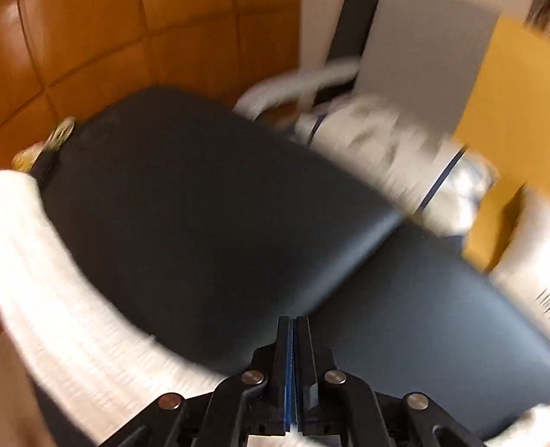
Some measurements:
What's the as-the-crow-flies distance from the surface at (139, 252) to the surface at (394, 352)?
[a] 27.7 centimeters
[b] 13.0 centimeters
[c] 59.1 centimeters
a

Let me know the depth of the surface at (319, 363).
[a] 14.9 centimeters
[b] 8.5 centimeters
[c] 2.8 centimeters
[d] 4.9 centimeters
b

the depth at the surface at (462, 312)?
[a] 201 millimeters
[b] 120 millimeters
a

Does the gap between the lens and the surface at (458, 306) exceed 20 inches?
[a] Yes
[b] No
b

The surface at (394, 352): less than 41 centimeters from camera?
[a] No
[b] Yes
b

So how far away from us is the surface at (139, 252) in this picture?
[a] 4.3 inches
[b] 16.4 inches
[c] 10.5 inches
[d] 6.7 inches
c

